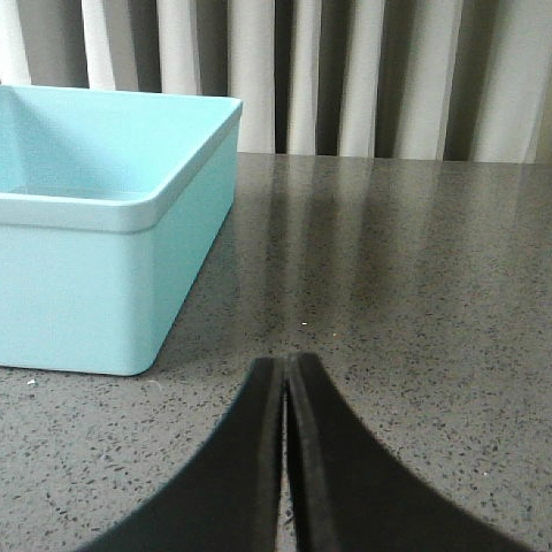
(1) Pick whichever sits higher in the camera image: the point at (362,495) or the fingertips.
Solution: the fingertips
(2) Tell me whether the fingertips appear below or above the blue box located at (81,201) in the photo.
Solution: below
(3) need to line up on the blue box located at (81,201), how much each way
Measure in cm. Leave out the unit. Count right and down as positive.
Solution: [-9.6, -0.2]
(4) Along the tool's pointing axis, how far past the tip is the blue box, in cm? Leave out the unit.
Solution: 15.6
